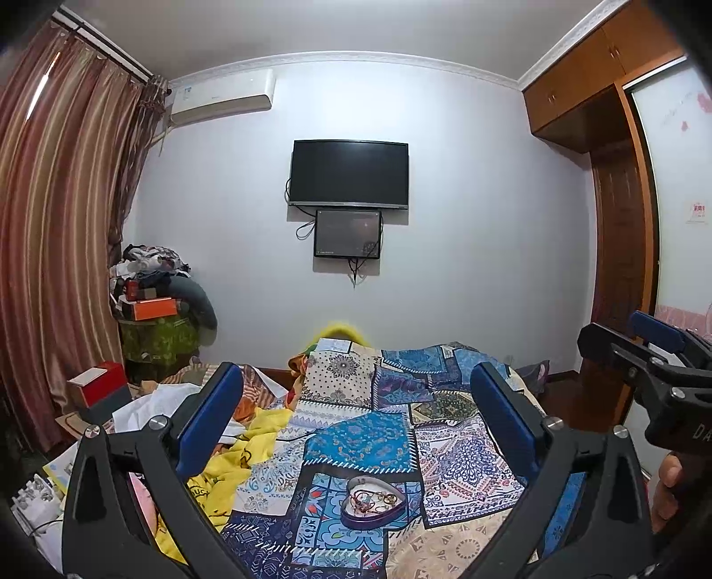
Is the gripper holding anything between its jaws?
No, it looks empty.
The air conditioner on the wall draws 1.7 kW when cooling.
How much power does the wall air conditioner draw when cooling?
It draws 1.7 kW when cooling.
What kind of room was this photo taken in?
It looks like a bedroom with a cluttered bed in the foreground.
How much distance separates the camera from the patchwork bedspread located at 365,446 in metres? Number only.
0.50
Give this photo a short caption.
Gripper's view of a lived-in room
